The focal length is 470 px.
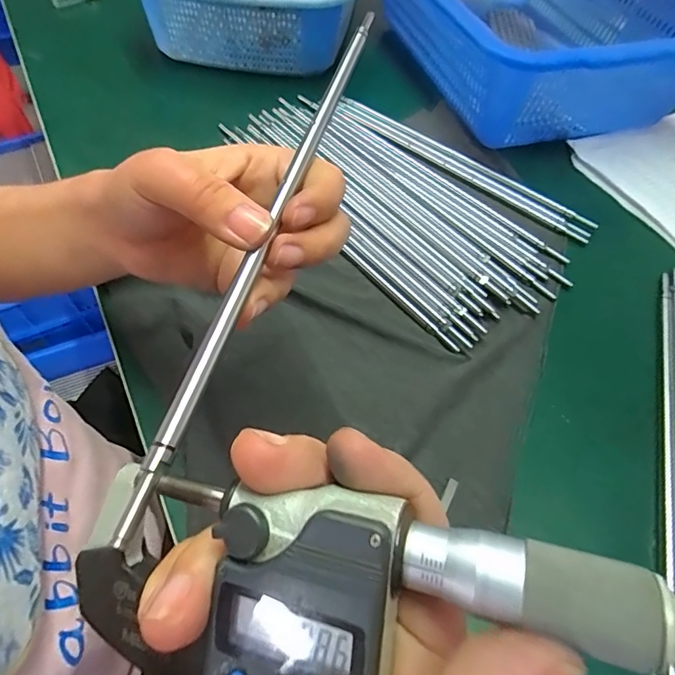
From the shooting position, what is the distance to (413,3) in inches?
17.97

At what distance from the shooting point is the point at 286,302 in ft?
1.085

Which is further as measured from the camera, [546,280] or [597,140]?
[597,140]

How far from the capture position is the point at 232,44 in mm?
450

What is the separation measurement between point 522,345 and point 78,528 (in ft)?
0.945

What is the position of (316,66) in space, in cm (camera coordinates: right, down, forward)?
(-2.2, -28.7, 47.2)

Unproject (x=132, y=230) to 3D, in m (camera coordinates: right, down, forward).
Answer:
(-0.091, -0.049, 0.206)

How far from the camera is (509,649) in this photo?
99mm

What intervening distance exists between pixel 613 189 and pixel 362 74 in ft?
1.143

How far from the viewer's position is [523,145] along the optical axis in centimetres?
44.4

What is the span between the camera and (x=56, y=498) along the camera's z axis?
25.1 cm

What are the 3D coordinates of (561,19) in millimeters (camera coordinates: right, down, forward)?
(267, -384, 537)

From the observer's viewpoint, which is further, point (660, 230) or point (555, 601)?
point (660, 230)

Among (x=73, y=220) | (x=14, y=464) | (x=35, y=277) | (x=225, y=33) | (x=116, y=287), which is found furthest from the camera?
(x=225, y=33)

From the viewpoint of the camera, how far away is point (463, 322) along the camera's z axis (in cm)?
32.6

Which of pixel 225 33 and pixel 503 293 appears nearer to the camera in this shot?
pixel 503 293

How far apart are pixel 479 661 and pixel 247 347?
0.787 feet

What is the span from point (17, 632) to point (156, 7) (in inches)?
19.30

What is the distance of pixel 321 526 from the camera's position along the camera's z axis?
11.0 cm

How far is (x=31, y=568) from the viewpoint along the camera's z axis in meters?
0.203

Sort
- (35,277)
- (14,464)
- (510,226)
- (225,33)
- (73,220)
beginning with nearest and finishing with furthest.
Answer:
(14,464) < (73,220) < (35,277) < (510,226) < (225,33)

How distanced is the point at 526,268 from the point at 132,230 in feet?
0.923

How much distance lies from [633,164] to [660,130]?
0.073 m
